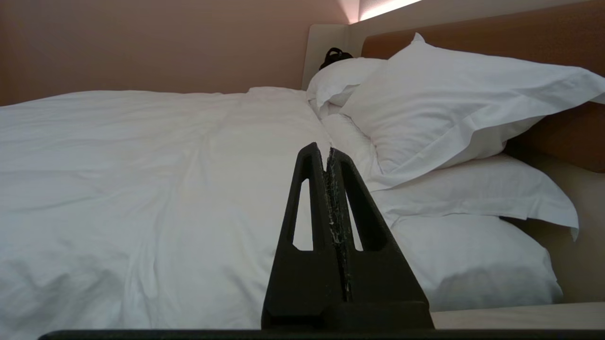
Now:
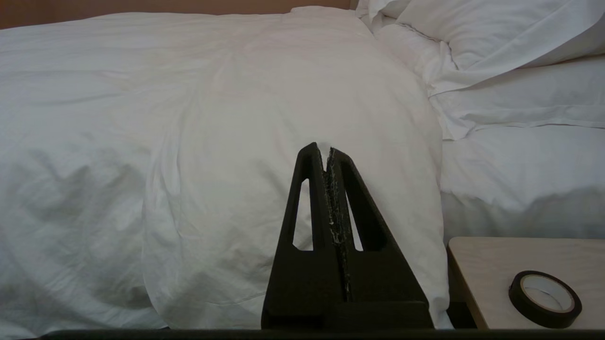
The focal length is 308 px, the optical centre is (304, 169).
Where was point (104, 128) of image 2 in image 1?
[84, 234]
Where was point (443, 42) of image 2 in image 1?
[372, 145]
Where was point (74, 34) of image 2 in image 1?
[39, 120]
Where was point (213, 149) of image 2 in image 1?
[187, 256]
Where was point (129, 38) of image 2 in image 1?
[96, 126]
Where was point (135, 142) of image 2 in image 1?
[114, 247]
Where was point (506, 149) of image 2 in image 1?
[421, 237]
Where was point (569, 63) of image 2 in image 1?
[460, 167]
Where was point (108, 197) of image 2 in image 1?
[85, 301]
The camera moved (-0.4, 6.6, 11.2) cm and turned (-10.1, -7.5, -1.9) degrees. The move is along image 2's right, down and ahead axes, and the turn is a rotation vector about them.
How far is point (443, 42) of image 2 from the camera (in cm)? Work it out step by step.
Match in image 1: (372, 145)
Lens distortion: small
Without the rotation = (372, 145) rotated by (10.1, 7.5, 1.9) degrees = (420, 90)
Shift in y = 90 - 42 = 48 px
Pixels from centre = 90 - 169 = -79 px
Depth = (focal length * move down - pixels from centre * move ahead) / shift = (308 * 6.6 - (-79) * 11.2) / 48 = (2032.8 - (-884.8)) / 48 = 2917.6 / 48 = 60.8 cm
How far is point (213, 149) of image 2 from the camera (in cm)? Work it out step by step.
Match in image 1: (187, 256)
Lens distortion: small
Without the rotation = (187, 256) rotated by (10.1, 7.5, 1.9) degrees = (232, 194)
Shift in y = 194 - 149 = 45 px
Pixels from centre = 194 - 169 = 25 px
Depth = (focal length * move down - pixels from centre * move ahead) / shift = (308 * 6.6 - 25 * 11.2) / 45 = (2032.8 - 280) / 45 = 1752.8 / 45 = 39.0 cm
